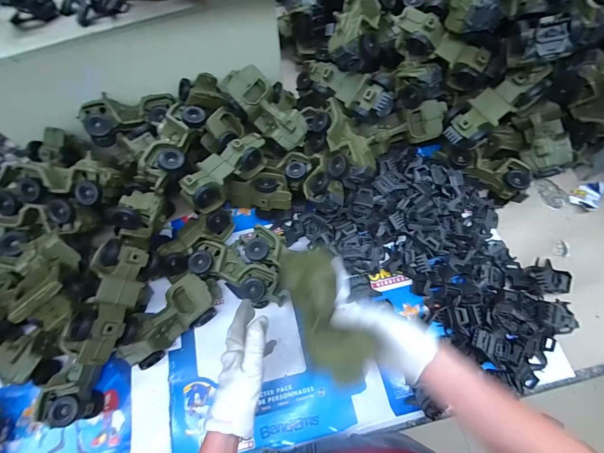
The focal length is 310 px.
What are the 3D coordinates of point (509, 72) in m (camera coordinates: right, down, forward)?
(0.382, -0.284, 0.568)

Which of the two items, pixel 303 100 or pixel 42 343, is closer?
pixel 42 343

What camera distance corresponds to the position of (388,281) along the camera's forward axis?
610 mm

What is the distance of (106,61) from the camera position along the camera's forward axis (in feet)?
2.204

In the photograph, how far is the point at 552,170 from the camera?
599 millimetres

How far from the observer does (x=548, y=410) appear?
112.7 centimetres

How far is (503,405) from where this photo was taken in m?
0.322

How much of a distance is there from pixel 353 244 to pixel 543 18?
475mm

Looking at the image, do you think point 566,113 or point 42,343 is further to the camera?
point 566,113

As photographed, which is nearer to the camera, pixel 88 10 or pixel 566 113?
pixel 88 10

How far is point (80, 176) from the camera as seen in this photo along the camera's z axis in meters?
0.553

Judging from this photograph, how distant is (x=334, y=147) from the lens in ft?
1.993

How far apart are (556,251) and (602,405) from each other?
922mm

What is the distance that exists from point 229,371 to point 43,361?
362 mm

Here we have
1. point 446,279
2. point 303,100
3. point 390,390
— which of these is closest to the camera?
point 390,390

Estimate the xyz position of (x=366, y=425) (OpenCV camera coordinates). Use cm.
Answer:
(10.6, 32.8, 50.8)

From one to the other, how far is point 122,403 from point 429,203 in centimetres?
67.5

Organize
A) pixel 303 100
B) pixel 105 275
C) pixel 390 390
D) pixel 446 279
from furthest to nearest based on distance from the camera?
1. pixel 303 100
2. pixel 446 279
3. pixel 390 390
4. pixel 105 275

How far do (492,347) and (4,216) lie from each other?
0.890 meters

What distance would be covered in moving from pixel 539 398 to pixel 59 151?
167.1 cm

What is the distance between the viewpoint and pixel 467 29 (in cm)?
52.0

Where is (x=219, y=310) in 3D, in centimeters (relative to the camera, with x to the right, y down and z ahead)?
(-16.0, 16.3, 59.7)

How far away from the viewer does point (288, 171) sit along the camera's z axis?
628 millimetres
